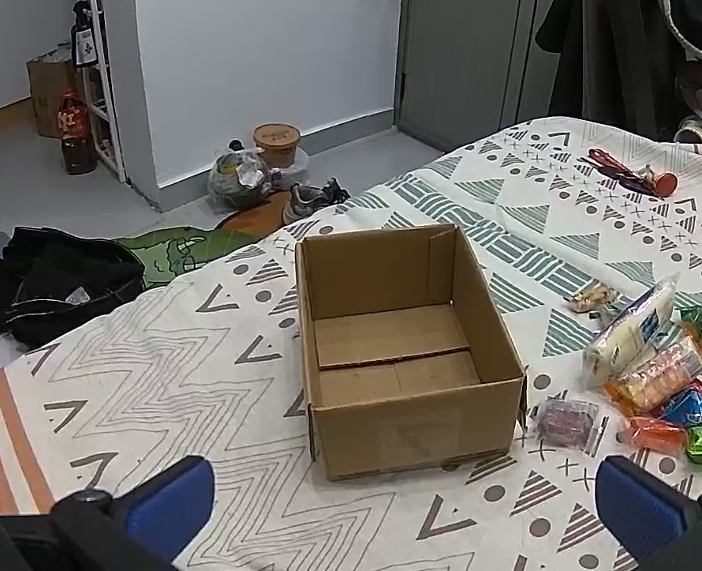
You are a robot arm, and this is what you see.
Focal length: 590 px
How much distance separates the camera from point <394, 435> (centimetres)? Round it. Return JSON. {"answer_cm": 39}
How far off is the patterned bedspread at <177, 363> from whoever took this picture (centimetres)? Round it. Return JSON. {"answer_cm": 52}
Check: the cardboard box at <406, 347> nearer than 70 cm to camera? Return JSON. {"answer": true}
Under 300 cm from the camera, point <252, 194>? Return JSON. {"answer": true}
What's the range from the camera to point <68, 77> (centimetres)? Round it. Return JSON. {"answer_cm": 167}
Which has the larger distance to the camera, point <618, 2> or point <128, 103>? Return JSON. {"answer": "point <128, 103>"}
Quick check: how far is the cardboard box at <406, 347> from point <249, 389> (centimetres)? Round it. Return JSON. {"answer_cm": 15}
